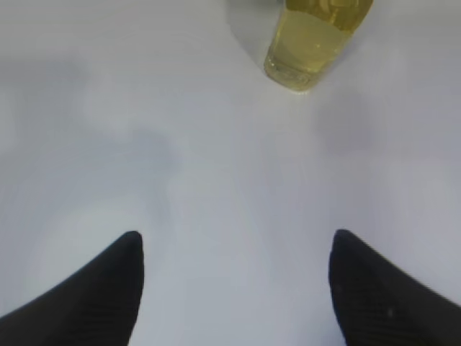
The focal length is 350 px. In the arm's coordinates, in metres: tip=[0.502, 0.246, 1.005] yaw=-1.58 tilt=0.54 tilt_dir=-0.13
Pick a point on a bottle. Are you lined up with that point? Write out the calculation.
Bottle: pixel (315, 28)
Going straight down, the gripper lands at: (217, 231)
Offset right in the picture ≈ 0.071 m
Offset up in the picture ≈ 0.158 m
Picture right, in the arm's axes = (cos(yaw), sin(yaw)) = (cos(-1.58), sin(-1.58)) = (-0.009, -1.000)
Picture up, in the arm's axes = (-sin(yaw), cos(yaw)) = (1.000, -0.009)
Move = offset right × picture right + offset up × picture up = 0.071 × (-0.009, -1.000) + 0.158 × (1.000, -0.009) = (0.157, -0.072) m
Target = tip + move = (0.502, 0.246) + (0.157, -0.072) = (0.659, 0.174) m
Length of the move = √(0.157² + (-0.072)²) = 0.173 m
Lined up (within 0.02 m)? 0.173 ≥ 0.02, so no
